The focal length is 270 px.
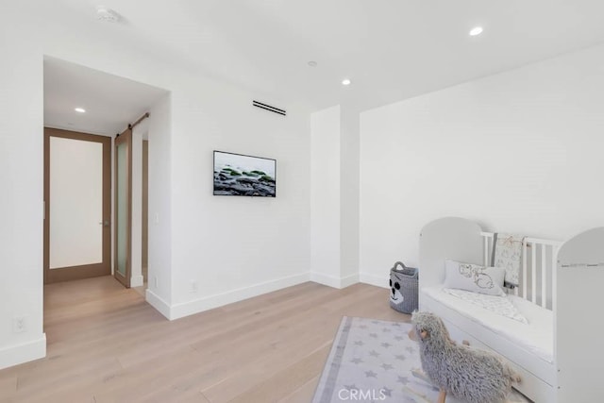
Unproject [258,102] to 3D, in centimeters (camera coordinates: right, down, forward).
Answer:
(-56, -127, 346)

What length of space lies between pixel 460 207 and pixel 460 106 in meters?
1.18

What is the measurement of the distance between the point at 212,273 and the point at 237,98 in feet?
6.82

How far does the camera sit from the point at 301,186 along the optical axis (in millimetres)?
4039

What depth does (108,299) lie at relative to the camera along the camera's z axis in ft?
10.9

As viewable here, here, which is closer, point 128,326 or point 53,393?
point 53,393

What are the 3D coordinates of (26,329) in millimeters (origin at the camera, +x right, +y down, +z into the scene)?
(-2058, 960, 2020)

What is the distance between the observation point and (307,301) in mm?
3254

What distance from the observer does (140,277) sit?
3.92 metres

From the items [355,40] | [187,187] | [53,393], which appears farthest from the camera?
[187,187]

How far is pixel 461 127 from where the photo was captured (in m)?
3.15

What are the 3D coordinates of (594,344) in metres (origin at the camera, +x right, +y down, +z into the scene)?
(1.55, 0.76, 1.43)

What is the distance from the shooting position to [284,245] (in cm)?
380

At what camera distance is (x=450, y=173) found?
323 cm

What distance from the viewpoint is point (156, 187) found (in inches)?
122

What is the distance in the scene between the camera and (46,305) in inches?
122

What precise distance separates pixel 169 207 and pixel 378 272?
9.34 ft

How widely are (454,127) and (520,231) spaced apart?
133 centimetres

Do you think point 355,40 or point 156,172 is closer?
point 355,40

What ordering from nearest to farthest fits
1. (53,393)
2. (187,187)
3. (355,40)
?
1. (53,393)
2. (355,40)
3. (187,187)

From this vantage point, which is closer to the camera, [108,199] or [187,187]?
[187,187]

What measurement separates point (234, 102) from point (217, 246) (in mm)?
1723

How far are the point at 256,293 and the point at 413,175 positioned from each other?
2559 mm
